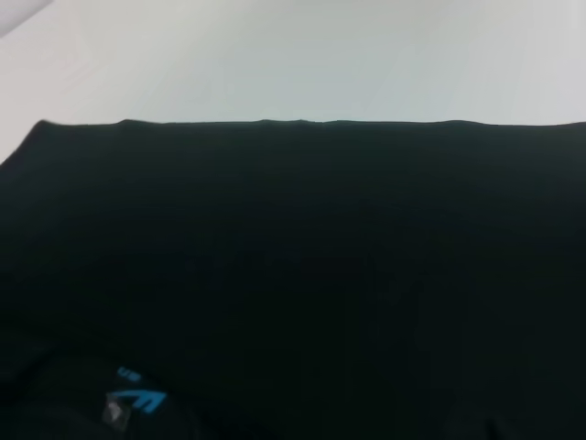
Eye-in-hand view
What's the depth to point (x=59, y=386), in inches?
13.1 inches.
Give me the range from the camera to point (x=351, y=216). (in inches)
15.4 inches.
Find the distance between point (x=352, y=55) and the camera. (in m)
0.585 meters.
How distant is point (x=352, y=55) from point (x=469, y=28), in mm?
121 millimeters.
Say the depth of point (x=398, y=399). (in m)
0.282 meters.
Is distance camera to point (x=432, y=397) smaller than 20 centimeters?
No.
